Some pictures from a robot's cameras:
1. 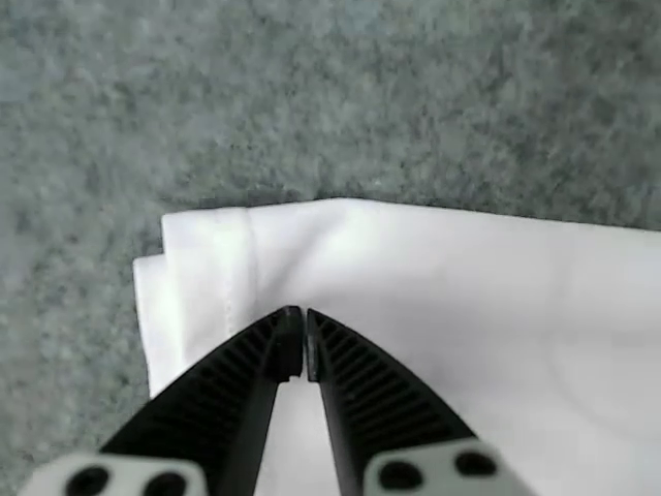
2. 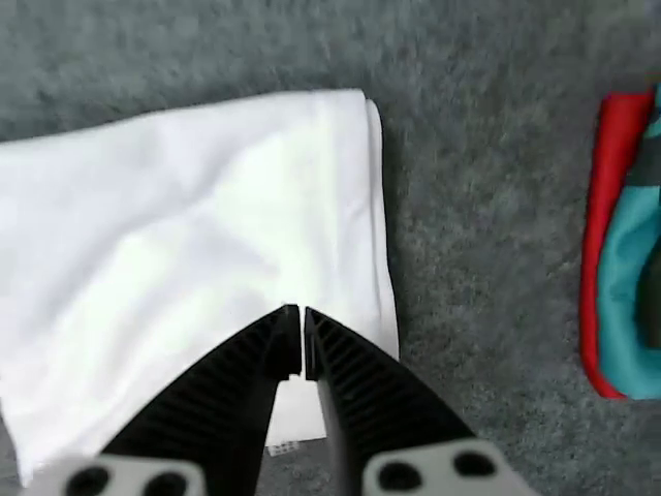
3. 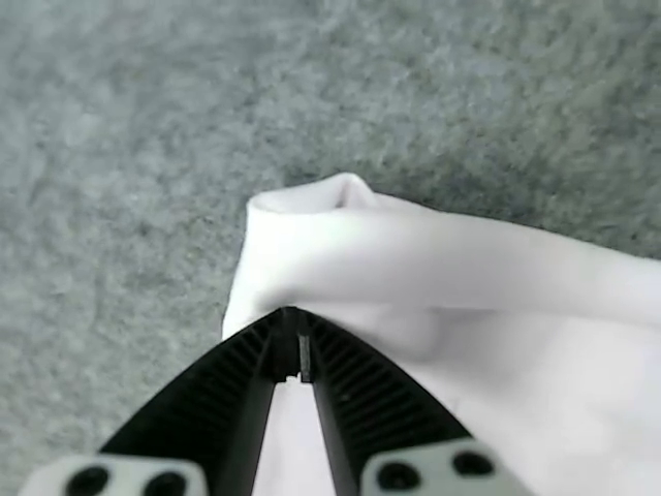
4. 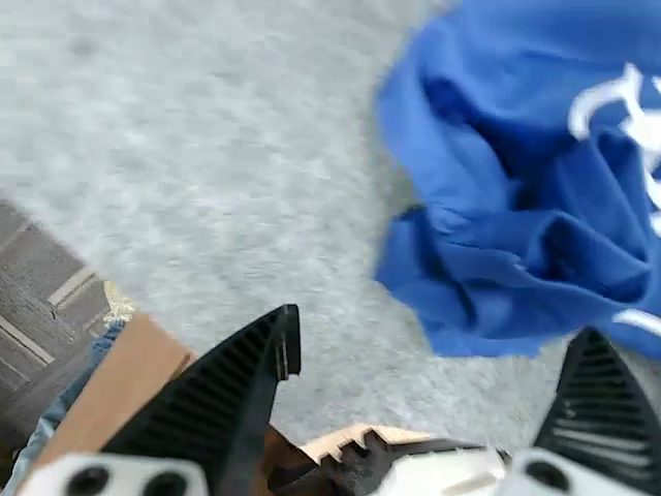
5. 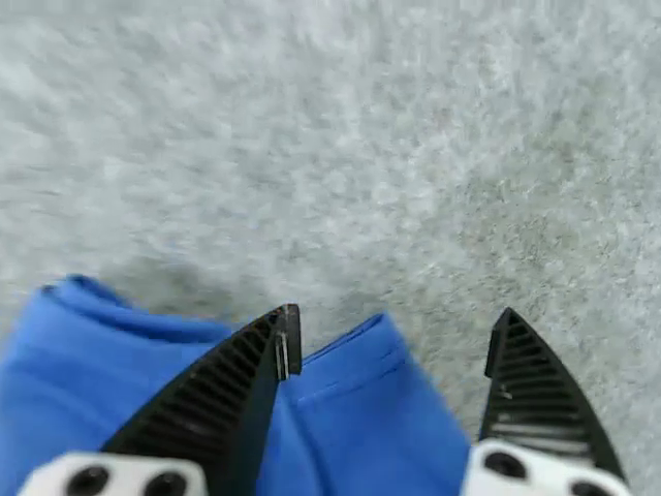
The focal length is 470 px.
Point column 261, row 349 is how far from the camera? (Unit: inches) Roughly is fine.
4in
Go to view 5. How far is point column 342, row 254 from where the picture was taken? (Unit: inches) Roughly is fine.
7in
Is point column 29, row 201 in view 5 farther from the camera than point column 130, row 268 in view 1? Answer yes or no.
yes
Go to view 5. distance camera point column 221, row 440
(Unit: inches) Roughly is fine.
3in
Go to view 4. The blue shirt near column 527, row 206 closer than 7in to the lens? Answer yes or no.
no
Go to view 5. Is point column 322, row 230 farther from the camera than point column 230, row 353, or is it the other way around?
point column 322, row 230
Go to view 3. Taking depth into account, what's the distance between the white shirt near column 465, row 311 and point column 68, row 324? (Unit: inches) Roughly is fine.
4in
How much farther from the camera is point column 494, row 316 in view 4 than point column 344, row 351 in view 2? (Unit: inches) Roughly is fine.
4in
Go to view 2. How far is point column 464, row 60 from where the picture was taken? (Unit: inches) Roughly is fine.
8in
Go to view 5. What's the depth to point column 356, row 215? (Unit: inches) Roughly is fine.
7in
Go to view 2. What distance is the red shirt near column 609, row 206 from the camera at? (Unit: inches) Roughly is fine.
8in
